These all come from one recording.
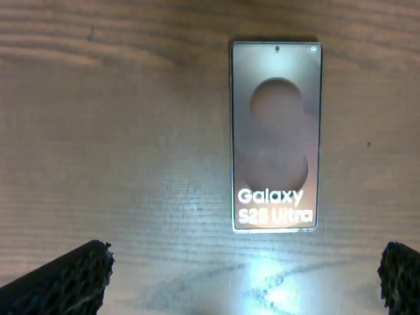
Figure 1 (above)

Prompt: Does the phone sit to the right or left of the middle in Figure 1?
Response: Right.

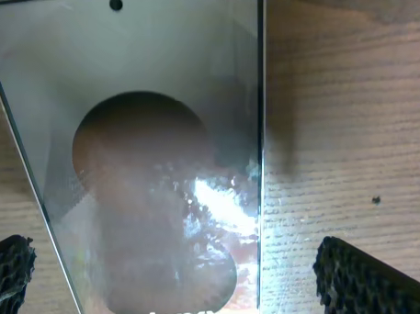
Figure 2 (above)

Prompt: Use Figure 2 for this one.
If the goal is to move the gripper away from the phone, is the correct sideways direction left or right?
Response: Right.

